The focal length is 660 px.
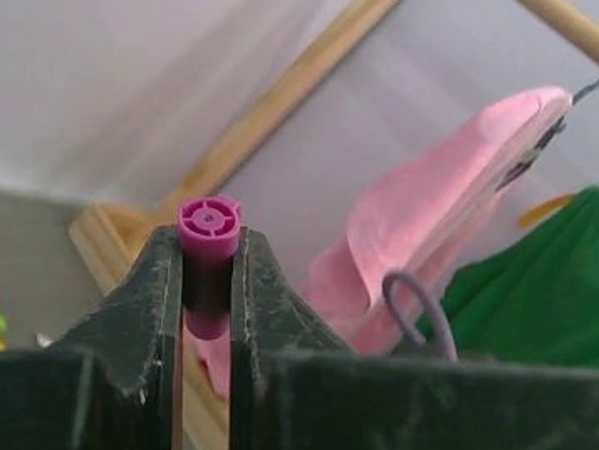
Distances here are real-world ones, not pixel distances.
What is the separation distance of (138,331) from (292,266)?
0.917 metres

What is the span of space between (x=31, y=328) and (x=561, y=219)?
1.848 feet

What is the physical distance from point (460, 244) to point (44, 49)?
479mm

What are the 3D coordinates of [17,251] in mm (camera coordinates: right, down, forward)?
(-304, 29, 682)

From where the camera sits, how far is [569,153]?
0.848m

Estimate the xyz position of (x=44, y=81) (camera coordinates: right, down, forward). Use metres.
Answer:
(-0.282, -0.158, 0.689)

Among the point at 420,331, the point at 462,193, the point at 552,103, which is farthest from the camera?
the point at 420,331

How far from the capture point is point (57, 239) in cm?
75.7

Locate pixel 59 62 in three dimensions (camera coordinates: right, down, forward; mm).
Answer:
(-263, -177, 684)

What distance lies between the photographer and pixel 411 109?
95.1 centimetres

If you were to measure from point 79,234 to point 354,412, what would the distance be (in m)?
0.791

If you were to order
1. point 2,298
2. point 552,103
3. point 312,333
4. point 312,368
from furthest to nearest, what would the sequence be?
point 2,298
point 552,103
point 312,333
point 312,368

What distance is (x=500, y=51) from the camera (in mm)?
910

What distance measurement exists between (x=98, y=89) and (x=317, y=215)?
38.6 cm

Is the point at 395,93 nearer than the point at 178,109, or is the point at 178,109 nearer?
the point at 178,109

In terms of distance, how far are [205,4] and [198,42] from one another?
0.193ft

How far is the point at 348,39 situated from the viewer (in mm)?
790

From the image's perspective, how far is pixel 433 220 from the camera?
52.1cm

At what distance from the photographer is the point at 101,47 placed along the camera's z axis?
707mm

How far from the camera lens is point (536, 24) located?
894mm

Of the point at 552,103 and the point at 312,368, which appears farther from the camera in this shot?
the point at 552,103

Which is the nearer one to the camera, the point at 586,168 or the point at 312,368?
the point at 312,368

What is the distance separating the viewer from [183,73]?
2.715 feet
